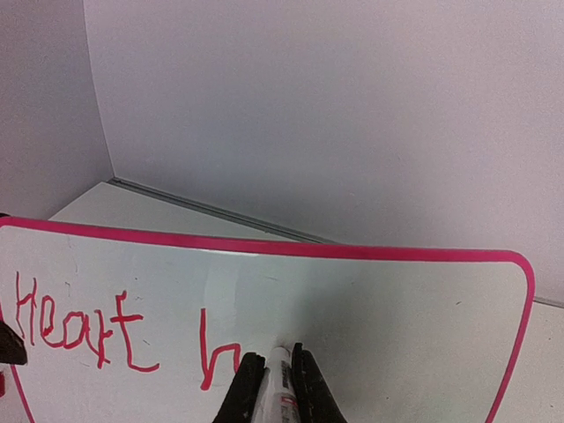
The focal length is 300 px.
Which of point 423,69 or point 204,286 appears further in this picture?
point 423,69

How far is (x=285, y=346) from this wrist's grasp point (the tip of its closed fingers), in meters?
0.043

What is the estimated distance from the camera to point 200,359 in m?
0.139

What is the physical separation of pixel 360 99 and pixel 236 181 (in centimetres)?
28.9

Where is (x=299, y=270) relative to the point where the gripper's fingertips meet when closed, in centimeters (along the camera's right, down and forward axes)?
(0.8, -2.6, 3.7)

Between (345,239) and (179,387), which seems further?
(345,239)

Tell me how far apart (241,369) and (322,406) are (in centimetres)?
2.7

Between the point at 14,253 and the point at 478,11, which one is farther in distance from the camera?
the point at 478,11

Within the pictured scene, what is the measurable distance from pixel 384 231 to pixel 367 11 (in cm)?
35.4

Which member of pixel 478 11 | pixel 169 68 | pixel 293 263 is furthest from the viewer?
pixel 169 68

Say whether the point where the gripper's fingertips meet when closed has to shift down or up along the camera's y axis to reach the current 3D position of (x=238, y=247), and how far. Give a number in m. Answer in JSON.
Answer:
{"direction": "up", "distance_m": 0.036}

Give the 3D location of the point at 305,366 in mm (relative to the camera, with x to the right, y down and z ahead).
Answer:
(9, 45, 80)

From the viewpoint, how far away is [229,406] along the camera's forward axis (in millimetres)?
63

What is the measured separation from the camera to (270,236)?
0.566 meters

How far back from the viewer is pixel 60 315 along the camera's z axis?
0.472ft

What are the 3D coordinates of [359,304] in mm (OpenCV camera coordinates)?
(38, 42, 131)

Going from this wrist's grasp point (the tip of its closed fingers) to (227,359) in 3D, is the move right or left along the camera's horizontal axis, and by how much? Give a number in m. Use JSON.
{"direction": "left", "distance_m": 0.026}

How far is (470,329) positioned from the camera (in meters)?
0.128

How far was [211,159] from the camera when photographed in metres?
0.584

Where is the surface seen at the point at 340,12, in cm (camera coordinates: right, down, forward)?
(8.8, -26.9, 34.4)

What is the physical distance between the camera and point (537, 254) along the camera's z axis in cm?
38.9

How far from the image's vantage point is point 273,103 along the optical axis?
1.528ft

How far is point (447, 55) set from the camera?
0.316 meters

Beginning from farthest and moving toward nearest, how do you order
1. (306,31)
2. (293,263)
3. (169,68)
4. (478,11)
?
(169,68), (306,31), (478,11), (293,263)

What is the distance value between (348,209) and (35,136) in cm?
66.8

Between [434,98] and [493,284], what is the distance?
1.043 feet

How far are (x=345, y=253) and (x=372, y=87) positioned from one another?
0.338m
